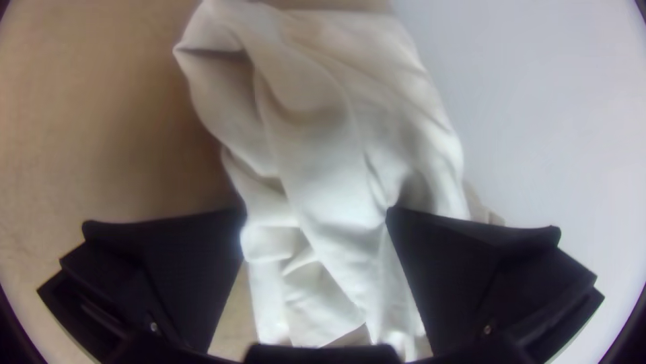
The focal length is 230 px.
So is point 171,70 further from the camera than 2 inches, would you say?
Yes.
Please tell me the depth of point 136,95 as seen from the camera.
2.9 inches.
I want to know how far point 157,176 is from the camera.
3.0 inches.
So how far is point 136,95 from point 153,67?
0.6 inches.
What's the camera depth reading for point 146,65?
3.0 inches.
